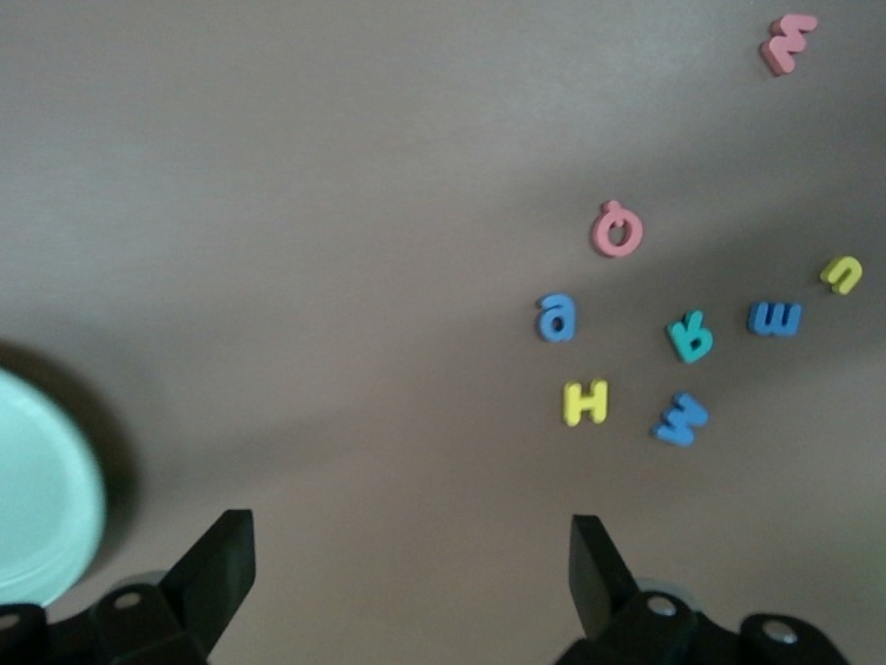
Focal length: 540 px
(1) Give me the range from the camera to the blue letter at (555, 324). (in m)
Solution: 0.384 m.
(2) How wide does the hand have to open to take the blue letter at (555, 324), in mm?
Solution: 27 mm.
